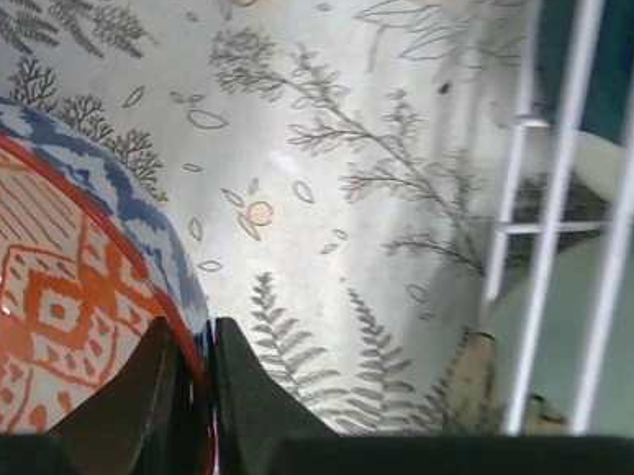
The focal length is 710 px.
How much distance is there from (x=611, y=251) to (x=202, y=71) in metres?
0.109

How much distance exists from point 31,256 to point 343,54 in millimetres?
102

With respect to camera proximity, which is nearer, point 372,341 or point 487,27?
point 487,27

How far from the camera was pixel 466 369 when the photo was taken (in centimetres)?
20.8

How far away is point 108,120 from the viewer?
186 millimetres

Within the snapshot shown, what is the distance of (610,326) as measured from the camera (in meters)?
0.189

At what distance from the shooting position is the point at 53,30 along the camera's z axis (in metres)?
0.175

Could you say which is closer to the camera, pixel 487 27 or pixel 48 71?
pixel 48 71

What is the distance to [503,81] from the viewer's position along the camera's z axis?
0.217 meters

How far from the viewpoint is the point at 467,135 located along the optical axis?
0.219m

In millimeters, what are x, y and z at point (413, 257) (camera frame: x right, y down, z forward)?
(29, 6, 226)

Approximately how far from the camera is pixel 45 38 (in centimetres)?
17.5

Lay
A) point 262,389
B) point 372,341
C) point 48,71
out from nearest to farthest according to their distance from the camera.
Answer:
1. point 262,389
2. point 48,71
3. point 372,341

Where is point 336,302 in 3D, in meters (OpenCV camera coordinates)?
(0.005, 0.020, 0.223)

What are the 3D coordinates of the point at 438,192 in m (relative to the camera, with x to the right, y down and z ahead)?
(0.036, -0.014, 0.221)

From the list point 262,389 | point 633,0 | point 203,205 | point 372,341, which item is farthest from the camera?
point 372,341

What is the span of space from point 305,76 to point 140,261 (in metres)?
0.103

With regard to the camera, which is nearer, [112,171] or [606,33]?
[112,171]

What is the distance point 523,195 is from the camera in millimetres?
230

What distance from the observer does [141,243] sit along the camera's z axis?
11.3 cm

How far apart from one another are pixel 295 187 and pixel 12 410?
99 millimetres

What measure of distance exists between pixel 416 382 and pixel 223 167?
9.9 cm
